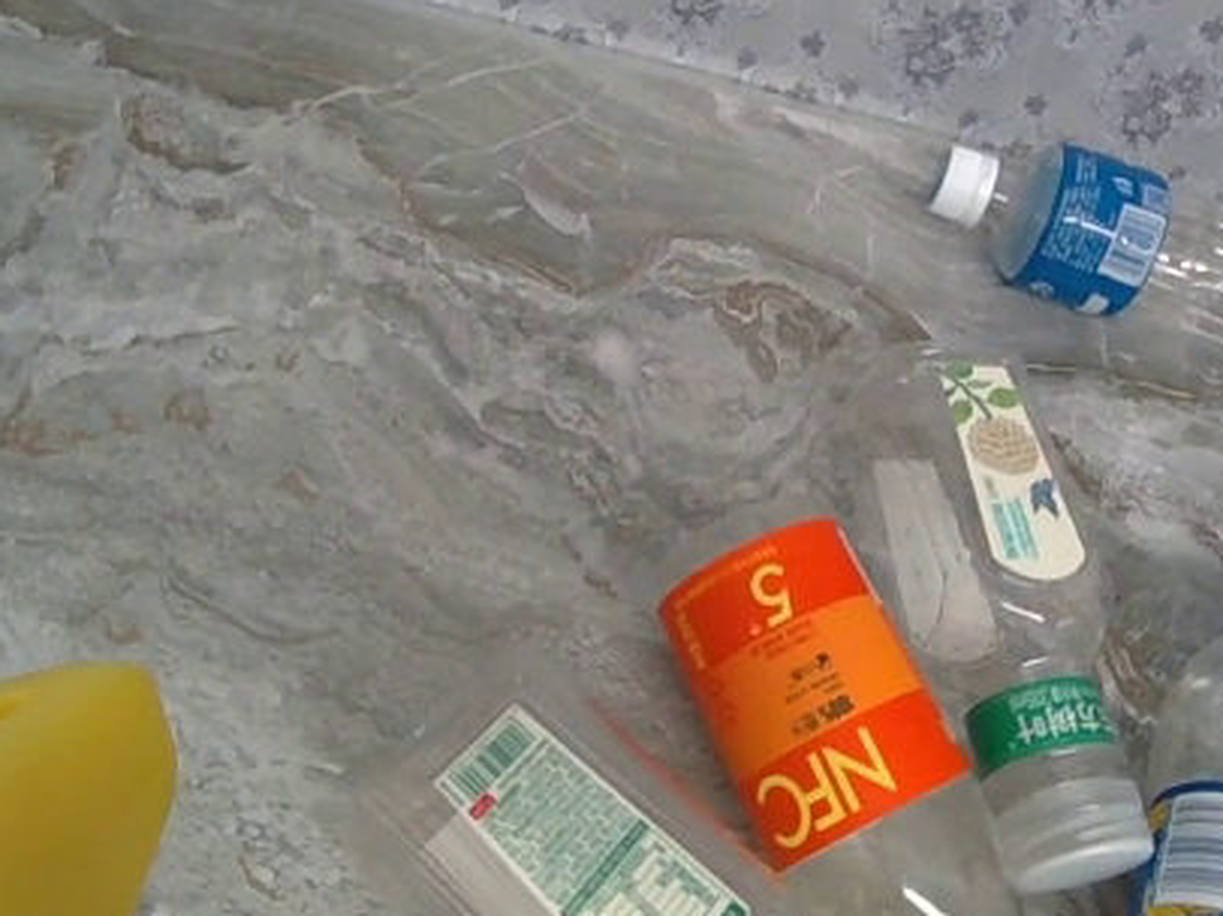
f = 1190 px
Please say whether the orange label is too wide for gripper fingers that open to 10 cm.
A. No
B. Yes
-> A. No
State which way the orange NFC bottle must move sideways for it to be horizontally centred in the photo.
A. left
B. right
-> A. left
